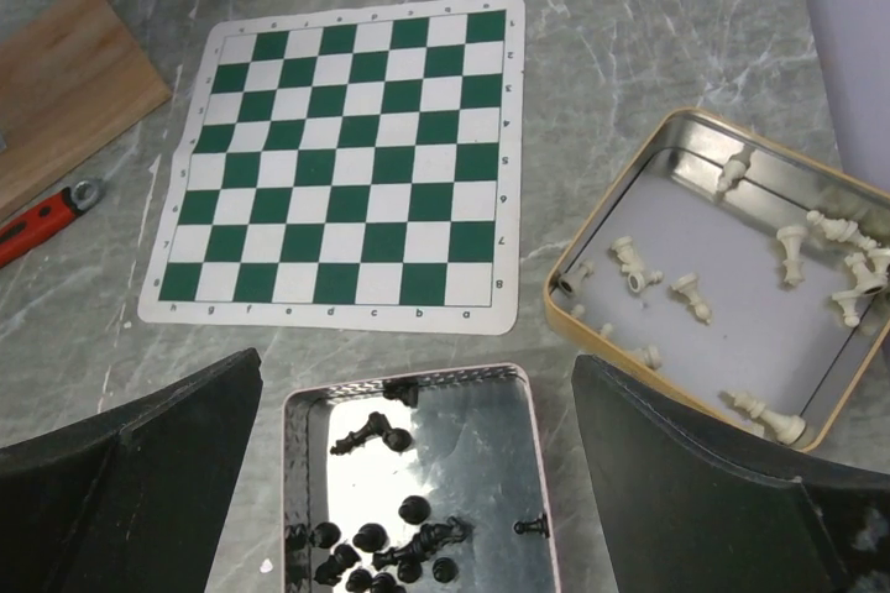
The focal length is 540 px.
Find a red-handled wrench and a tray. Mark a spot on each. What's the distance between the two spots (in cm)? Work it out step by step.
Red-handled wrench: at (48, 216), depth ≈ 51.7 cm
Tray: at (470, 463), depth ≈ 38.2 cm
Offset in the image plane ≈ 44.7 cm
Depth offset = 51.7 - 38.2 = 13.5 cm
Distance = √(offset in the image plane² + depth offset²) = √(44.7² + 13.5²) = 46.7 cm
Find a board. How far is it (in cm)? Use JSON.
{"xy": [339, 221], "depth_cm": 46.8}
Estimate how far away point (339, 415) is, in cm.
41.1
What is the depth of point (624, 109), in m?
0.454
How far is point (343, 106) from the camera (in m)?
0.508
